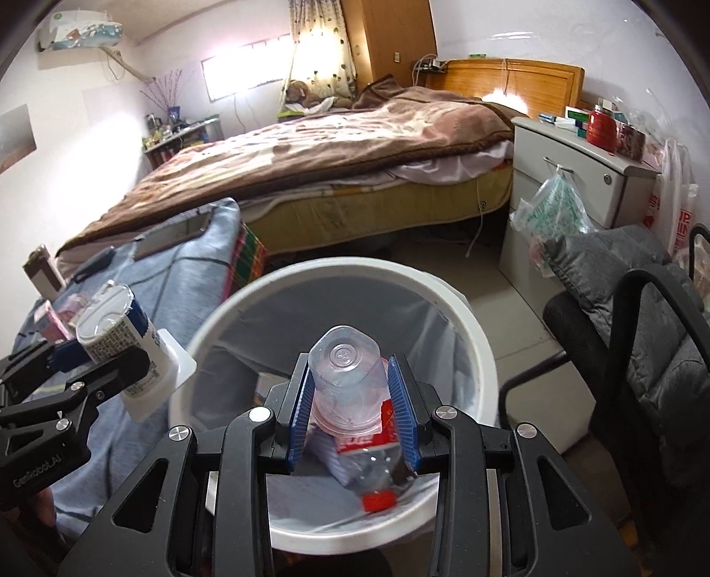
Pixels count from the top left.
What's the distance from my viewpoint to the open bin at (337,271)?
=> 25.9 centimeters
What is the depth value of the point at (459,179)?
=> 69.7 centimeters
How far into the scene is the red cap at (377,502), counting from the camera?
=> 18.8 centimeters
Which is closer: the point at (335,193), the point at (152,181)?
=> The point at (335,193)
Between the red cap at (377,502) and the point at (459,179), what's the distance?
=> 78.4 centimeters
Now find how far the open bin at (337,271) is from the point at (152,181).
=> 141.7 centimeters
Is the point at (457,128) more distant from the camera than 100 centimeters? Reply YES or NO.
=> NO
